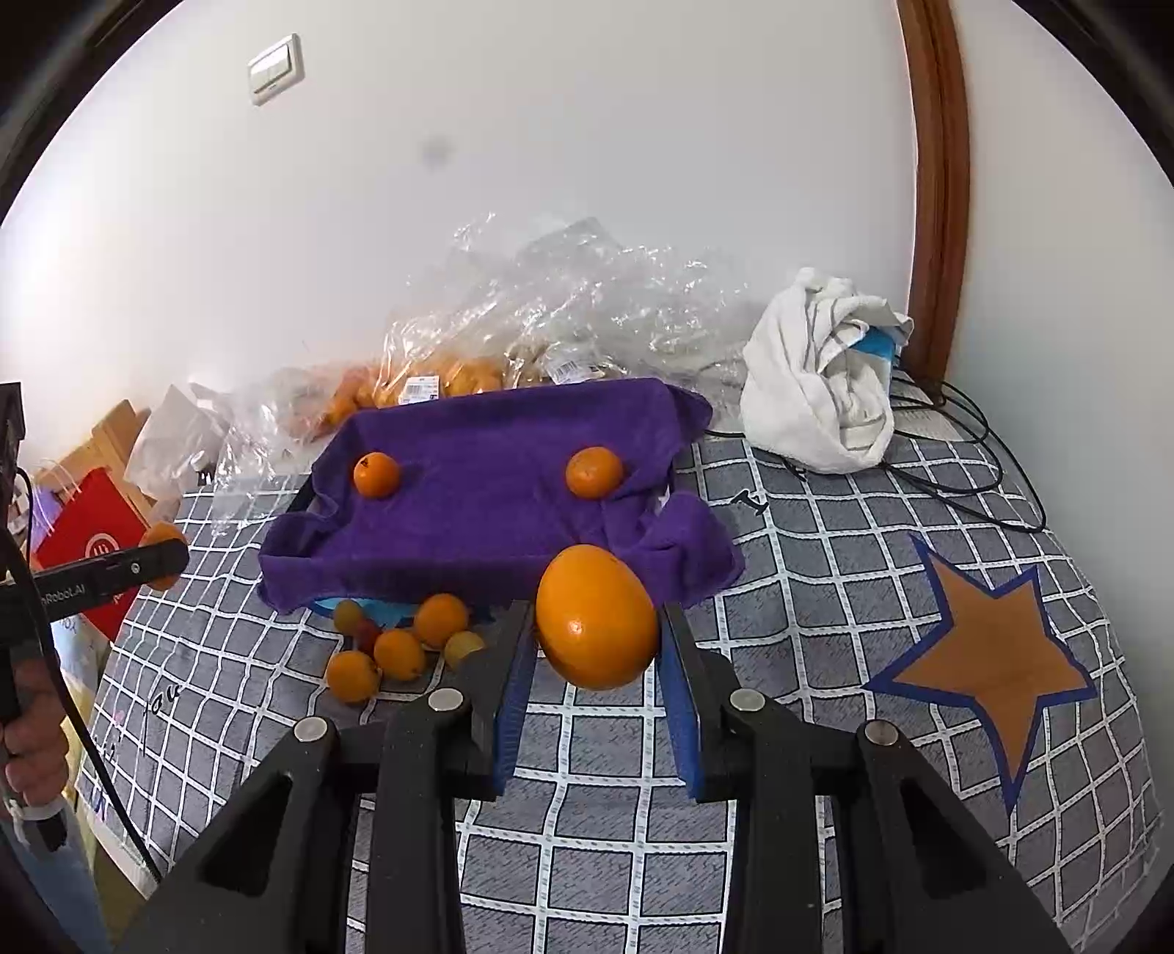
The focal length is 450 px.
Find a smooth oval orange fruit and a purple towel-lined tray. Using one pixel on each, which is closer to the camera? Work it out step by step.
Smooth oval orange fruit: at (596, 617), depth ~ 10.1 cm
Purple towel-lined tray: at (476, 529), depth ~ 33.2 cm
Compare the depths: 10.1 < 33.2
Answer: smooth oval orange fruit
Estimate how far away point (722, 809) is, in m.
0.171
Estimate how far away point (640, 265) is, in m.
0.420
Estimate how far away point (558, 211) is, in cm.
43.8
